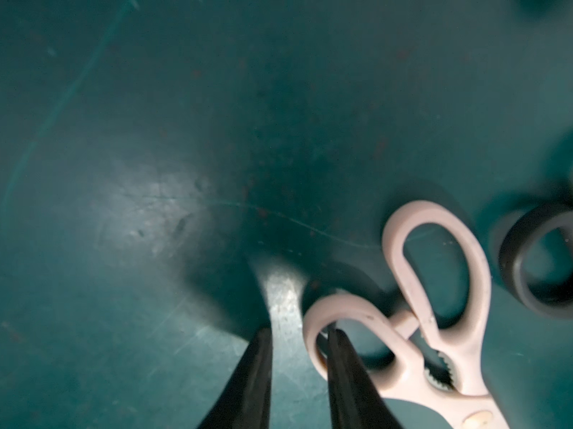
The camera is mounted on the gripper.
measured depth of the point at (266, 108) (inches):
2.6
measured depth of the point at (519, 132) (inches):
2.9
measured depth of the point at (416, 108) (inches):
2.7
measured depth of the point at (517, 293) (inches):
3.5
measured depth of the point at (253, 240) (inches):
3.2
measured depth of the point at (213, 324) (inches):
3.7
